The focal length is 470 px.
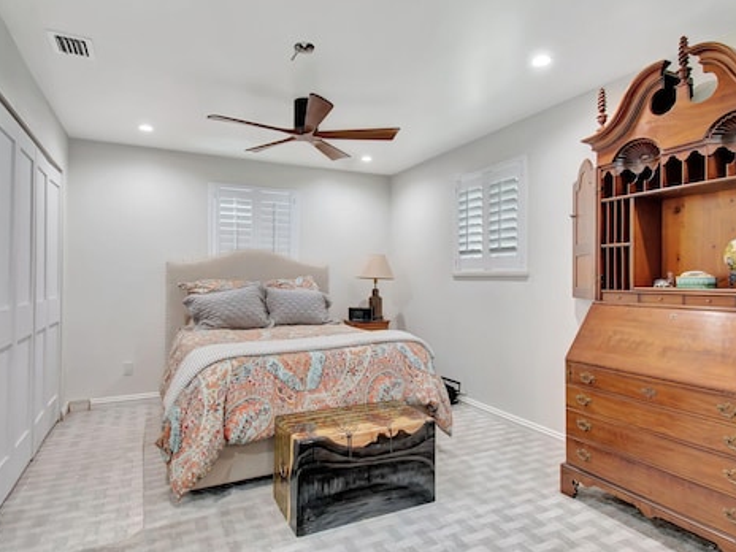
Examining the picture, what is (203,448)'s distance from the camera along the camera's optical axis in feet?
7.92

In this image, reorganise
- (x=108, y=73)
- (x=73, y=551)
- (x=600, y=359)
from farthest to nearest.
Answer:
(x=108, y=73), (x=600, y=359), (x=73, y=551)

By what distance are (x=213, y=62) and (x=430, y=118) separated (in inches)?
67.2

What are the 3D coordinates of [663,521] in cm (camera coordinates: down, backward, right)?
(120, -229, 145)

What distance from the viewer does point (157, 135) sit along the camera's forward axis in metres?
4.28

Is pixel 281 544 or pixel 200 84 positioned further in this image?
pixel 200 84

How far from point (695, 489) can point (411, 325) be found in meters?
3.61

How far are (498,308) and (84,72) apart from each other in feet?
11.3

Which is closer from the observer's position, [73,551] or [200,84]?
[73,551]

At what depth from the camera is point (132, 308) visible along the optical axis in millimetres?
4554

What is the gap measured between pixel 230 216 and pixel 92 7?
2775mm

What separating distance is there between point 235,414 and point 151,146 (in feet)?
10.6

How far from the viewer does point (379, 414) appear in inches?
103

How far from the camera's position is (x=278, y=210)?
519 cm

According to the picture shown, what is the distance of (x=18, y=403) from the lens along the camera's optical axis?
272cm

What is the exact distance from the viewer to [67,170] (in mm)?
4324

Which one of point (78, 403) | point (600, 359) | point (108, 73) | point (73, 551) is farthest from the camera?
point (78, 403)

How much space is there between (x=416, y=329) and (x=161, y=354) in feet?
8.76

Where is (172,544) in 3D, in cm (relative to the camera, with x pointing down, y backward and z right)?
(119, -209, -87)

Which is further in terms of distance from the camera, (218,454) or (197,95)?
(197,95)

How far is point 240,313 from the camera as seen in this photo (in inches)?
159

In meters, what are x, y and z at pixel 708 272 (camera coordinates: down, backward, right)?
(-0.02, -2.48, 1.79)

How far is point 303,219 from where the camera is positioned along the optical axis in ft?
17.4
